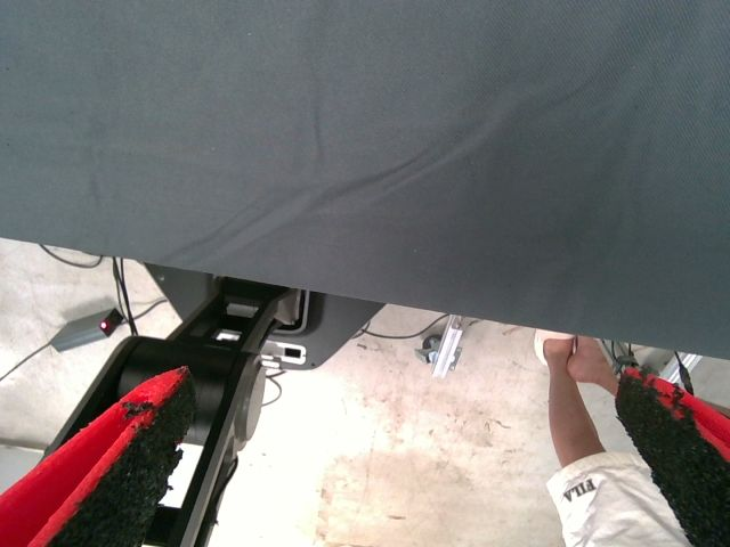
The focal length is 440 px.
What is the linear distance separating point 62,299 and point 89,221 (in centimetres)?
122.4

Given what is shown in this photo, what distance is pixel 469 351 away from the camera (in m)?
1.338

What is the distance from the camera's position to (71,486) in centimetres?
6.6

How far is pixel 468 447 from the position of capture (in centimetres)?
150.1

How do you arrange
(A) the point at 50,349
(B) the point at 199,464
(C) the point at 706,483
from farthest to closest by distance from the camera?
(A) the point at 50,349 > (B) the point at 199,464 > (C) the point at 706,483

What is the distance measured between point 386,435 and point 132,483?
151.4 cm

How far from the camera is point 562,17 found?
0.188m

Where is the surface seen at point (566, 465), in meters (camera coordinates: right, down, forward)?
(0.424, 0.434, 0.951)

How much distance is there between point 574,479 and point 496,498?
2.847 feet

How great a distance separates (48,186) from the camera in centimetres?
23.4

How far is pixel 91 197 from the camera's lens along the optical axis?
0.777 feet

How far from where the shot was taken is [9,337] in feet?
4.202

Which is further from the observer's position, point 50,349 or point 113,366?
point 50,349

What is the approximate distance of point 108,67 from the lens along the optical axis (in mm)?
203

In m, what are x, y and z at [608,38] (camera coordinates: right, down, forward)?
(0.104, -0.101, 0.191)

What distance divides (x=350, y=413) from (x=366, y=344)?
275mm

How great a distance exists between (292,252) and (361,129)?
80 millimetres

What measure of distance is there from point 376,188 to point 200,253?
11.0 centimetres

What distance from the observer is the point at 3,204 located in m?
0.241

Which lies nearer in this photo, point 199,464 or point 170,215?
point 170,215

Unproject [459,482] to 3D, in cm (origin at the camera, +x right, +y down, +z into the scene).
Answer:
(31.3, 77.9, 157.3)

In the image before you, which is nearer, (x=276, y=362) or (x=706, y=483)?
(x=706, y=483)

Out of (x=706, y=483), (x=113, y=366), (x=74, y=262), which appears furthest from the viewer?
(x=74, y=262)
